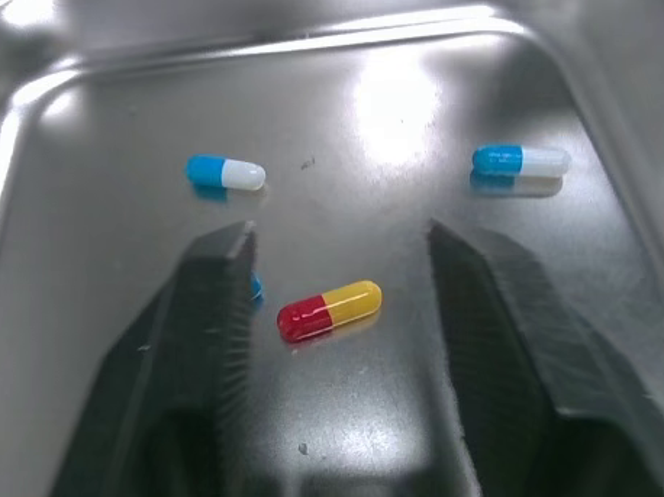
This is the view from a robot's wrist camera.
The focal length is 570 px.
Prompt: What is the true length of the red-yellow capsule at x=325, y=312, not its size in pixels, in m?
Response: Looks like 0.024 m.

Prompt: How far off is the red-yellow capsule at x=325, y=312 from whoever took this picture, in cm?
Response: Looks like 12.3 cm.

